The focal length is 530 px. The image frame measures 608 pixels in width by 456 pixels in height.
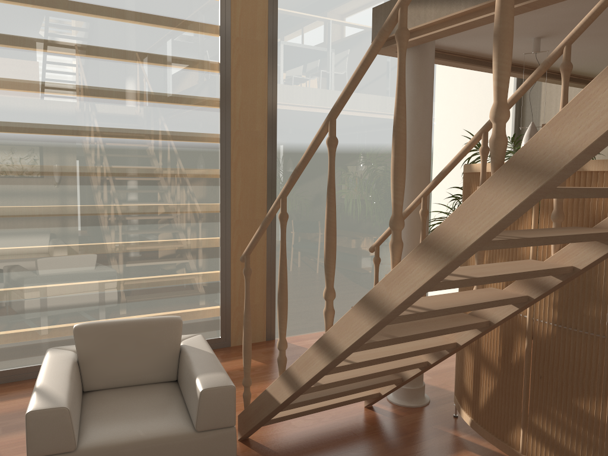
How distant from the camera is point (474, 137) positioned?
2.70 meters

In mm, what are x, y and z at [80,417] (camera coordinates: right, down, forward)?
(-1075, 912, 2532)

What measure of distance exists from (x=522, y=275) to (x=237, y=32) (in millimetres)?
3467

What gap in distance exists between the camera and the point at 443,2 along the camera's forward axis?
3.02 meters

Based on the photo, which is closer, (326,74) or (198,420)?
(198,420)

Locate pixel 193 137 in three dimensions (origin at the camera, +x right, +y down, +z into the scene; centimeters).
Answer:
(-94, -77, 448)

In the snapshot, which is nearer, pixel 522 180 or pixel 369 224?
pixel 522 180

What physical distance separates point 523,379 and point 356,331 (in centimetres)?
120

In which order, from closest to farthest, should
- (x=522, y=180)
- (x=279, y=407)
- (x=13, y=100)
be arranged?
(x=522, y=180)
(x=279, y=407)
(x=13, y=100)

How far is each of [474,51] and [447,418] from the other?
257 centimetres

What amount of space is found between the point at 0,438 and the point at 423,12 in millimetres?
3554

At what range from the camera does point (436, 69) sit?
584cm

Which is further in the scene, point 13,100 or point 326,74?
point 326,74

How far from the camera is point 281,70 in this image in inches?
192

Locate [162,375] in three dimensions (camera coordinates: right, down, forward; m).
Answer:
(-0.79, 0.82, 2.94)

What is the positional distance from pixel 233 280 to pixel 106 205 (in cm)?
129

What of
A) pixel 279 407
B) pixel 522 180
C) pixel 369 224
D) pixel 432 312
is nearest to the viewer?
pixel 522 180

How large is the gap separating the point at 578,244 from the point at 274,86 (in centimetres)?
327

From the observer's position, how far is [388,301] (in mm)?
1872

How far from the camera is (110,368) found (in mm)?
2844

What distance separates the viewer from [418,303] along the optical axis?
2267 mm

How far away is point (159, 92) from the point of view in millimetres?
4304

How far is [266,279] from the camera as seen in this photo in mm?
4956
